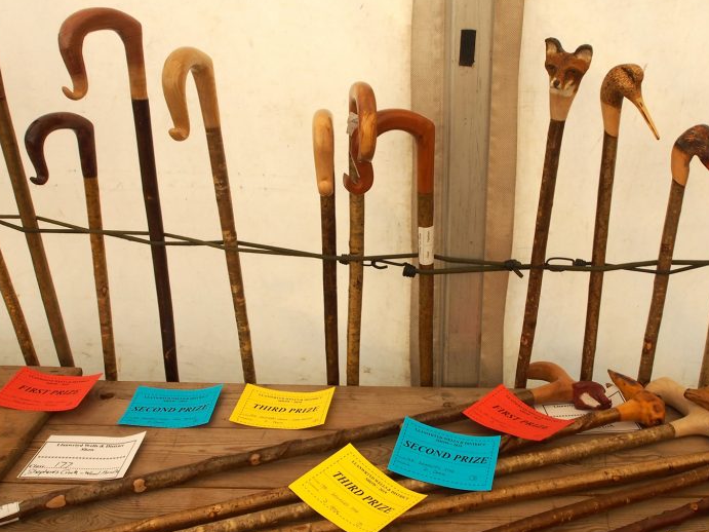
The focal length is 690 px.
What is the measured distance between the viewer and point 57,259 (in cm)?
211

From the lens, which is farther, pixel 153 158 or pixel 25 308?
pixel 25 308

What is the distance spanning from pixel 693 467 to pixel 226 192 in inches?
44.6

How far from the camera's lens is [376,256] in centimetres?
170

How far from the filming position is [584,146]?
5.68 ft

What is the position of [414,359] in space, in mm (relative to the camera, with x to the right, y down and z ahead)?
(173, 270, 1980)

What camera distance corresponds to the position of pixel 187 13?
172 centimetres

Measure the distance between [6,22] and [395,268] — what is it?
1.17m

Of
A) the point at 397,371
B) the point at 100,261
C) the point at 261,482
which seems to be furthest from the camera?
the point at 397,371

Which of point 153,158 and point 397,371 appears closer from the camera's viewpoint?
point 153,158

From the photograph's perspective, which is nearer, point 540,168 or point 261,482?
point 261,482

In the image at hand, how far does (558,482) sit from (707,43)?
1108 millimetres

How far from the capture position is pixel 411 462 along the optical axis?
132 cm

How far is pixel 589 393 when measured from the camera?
1509 millimetres

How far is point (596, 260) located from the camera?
5.07 feet

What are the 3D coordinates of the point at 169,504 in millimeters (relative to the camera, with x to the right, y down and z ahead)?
(-338, 440, 1312)

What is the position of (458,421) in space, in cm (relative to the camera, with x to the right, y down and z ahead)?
(23, 34, 151)

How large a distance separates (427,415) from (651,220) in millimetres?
849

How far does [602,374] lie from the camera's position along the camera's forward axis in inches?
82.0

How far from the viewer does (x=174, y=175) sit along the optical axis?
193 centimetres

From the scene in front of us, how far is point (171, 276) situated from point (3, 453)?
74 centimetres

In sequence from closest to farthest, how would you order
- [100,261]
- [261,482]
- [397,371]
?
[261,482]
[100,261]
[397,371]

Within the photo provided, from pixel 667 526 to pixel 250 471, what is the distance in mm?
782
